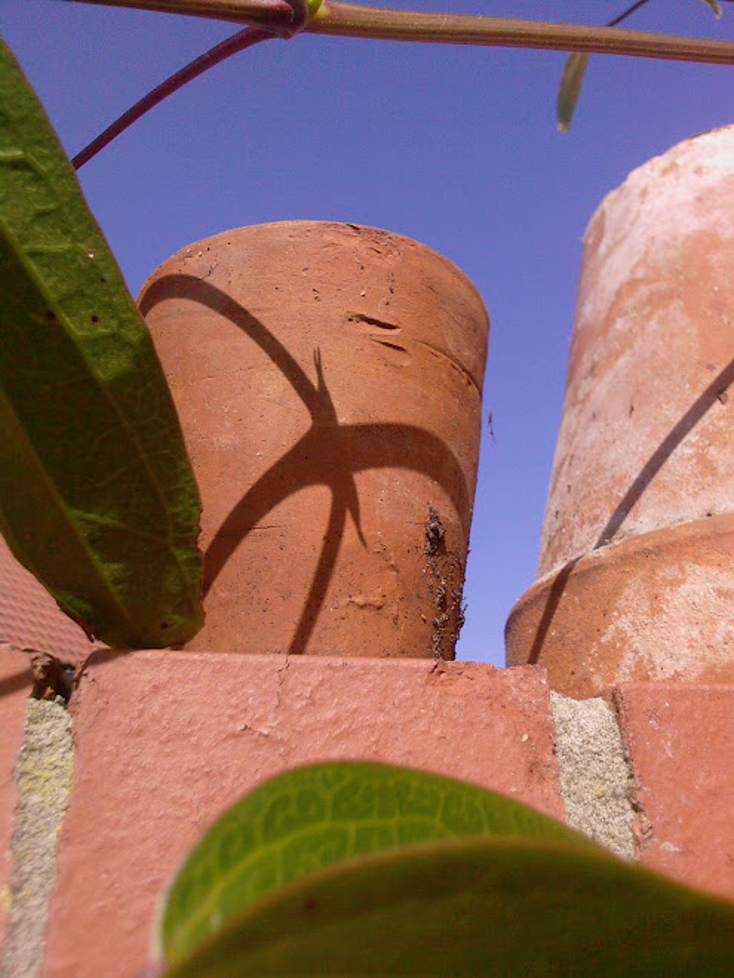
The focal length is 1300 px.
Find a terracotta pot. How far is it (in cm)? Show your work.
Pixel: (326, 434)
Opposite edges: (294, 221), (356, 654)
Apparent size = sqrt((356 - 294)^2 + (654 - 221)^2) = 437 px
Real size: about 8.5 cm
Distance = focal length * real size / apparent size = 1300 * 8.5 / 437 = 25.3 cm
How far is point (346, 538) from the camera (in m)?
0.241
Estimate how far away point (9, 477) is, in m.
0.190
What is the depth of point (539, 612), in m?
0.277
